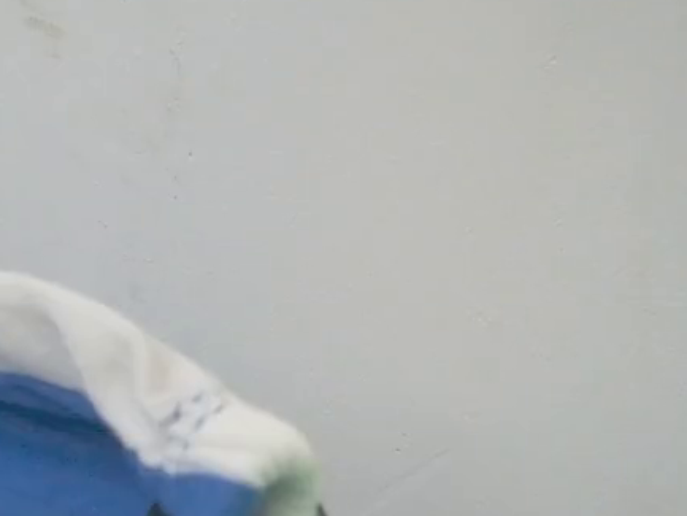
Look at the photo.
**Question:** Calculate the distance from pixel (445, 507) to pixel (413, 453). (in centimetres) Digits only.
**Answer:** 2.1

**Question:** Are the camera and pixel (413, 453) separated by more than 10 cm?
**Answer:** Yes

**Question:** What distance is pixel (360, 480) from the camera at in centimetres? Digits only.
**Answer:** 25.7

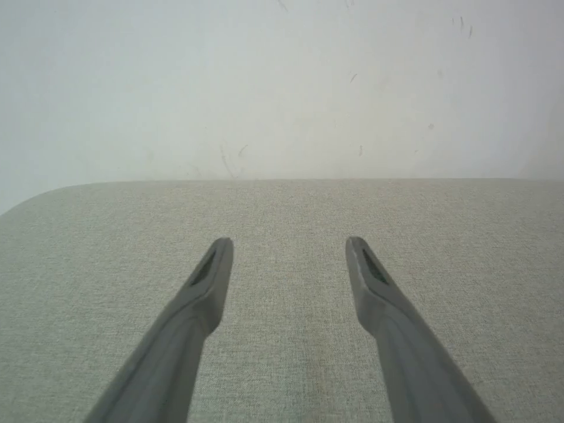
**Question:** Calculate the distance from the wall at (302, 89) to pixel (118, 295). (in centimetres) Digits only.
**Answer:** 41.7

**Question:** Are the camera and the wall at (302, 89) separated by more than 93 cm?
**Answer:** No

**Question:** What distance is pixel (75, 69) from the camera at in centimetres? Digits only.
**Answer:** 50.8

